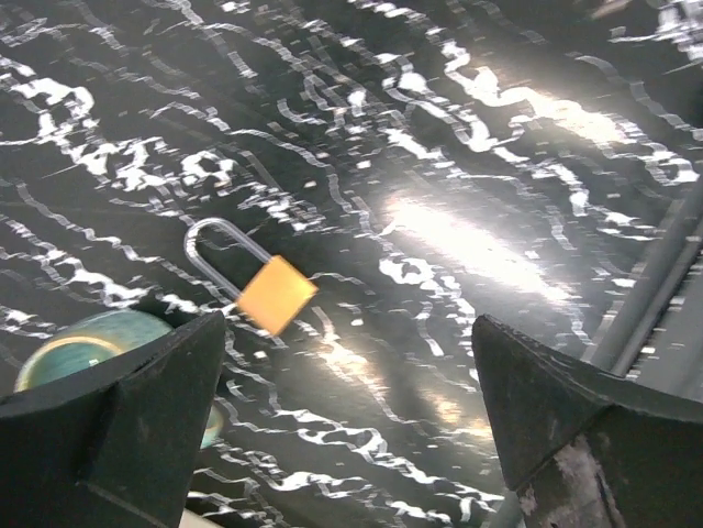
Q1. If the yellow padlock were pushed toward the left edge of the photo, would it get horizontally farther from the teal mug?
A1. no

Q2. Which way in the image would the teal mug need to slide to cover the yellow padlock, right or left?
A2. right

